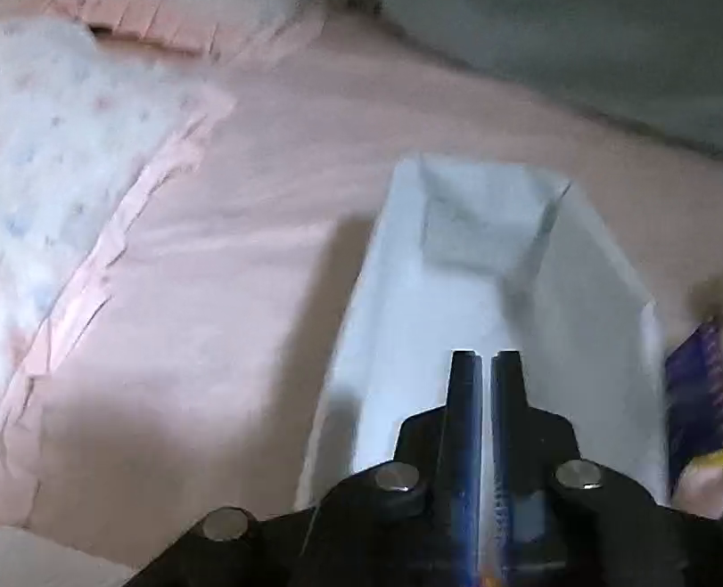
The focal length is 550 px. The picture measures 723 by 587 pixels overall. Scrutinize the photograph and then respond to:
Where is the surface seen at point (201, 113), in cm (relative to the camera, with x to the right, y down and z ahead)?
(-16.4, -16.9, 50.6)

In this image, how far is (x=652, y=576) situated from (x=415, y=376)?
274mm

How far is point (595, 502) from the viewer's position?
0.225ft

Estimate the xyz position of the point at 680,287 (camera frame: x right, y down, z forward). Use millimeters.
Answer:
(256, 0, 391)

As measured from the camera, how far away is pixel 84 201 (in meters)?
0.370

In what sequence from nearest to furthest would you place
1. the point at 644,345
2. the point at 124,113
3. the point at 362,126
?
the point at 644,345 → the point at 124,113 → the point at 362,126

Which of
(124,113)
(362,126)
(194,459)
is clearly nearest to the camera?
(194,459)

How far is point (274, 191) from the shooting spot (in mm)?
457

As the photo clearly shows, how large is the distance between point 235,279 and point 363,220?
4.49 inches

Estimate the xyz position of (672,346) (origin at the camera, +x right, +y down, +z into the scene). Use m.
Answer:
(0.218, 0.043, 0.346)

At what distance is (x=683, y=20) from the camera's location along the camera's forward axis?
0.541 metres

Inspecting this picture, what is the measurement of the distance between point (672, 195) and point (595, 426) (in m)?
0.354

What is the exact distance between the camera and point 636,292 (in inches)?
9.59

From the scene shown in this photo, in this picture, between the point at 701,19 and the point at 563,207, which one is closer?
the point at 563,207

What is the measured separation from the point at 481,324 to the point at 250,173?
0.815ft

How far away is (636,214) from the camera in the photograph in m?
0.456

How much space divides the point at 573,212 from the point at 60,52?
48.8cm

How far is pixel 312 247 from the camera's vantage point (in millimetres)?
411

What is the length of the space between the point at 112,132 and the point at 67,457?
0.264 metres

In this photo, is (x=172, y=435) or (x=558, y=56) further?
(x=558, y=56)

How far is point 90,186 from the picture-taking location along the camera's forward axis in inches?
14.92

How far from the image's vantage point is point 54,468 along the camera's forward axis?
0.274 metres

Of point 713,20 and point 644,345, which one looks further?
point 713,20
